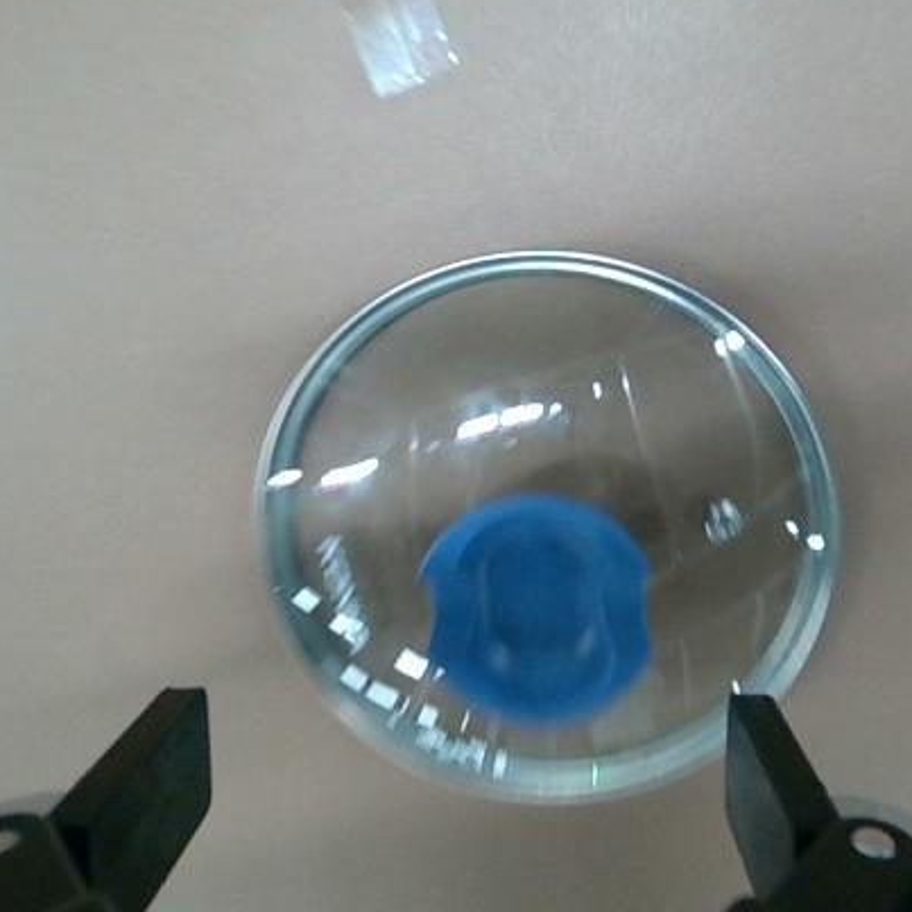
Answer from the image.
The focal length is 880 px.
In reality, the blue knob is 5.2 cm wide.
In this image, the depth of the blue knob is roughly 21.7 cm.
